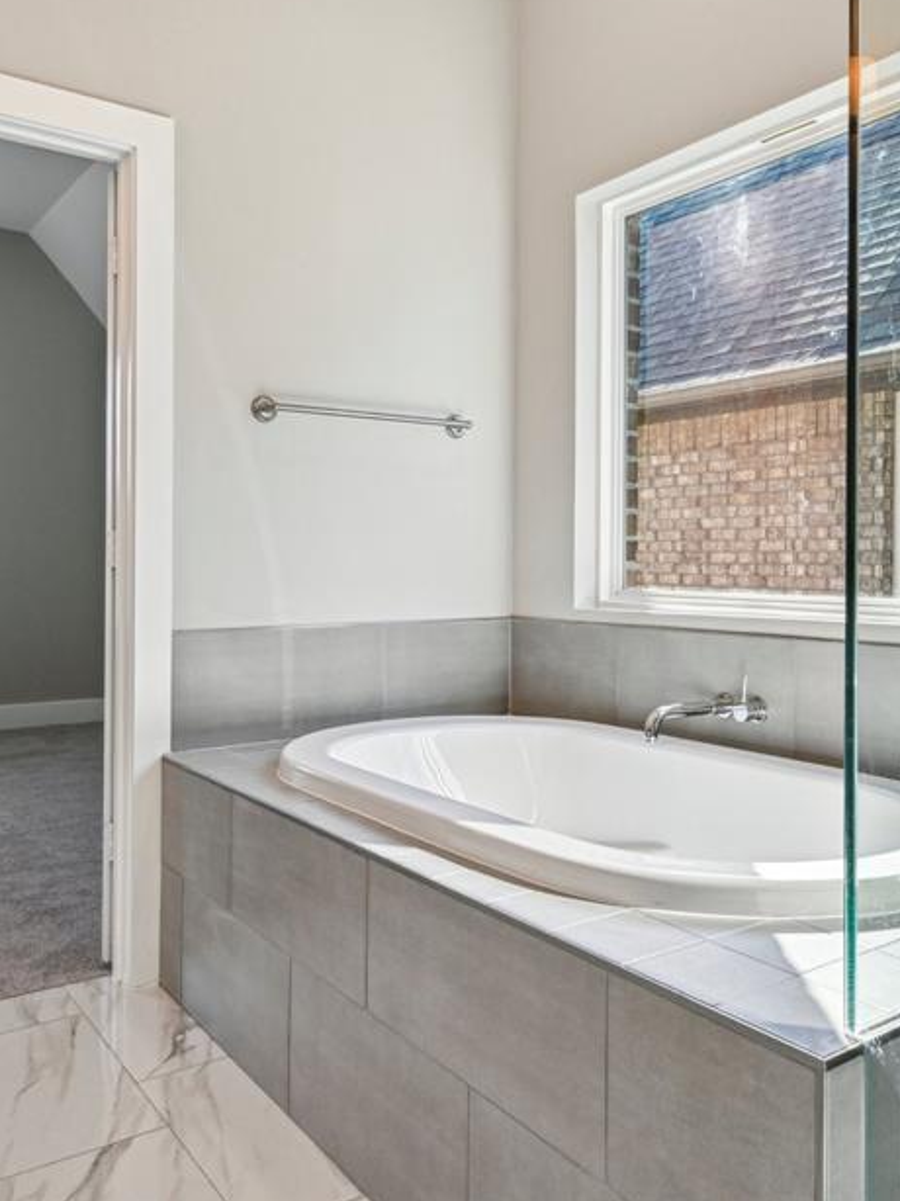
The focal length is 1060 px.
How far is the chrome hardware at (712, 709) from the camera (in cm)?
246.8
